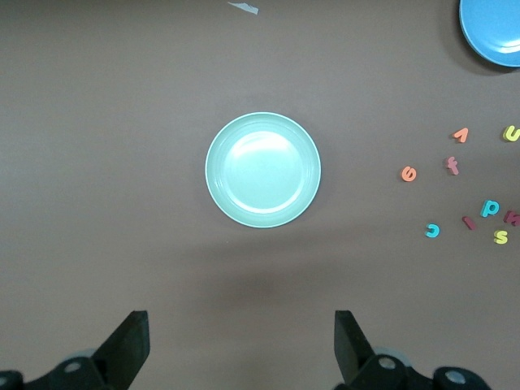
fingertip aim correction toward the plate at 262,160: Right 10 millimeters, up 94 millimeters
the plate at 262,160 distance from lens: 554 millimeters
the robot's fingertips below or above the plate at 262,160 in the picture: Below
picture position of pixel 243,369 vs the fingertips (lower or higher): Lower
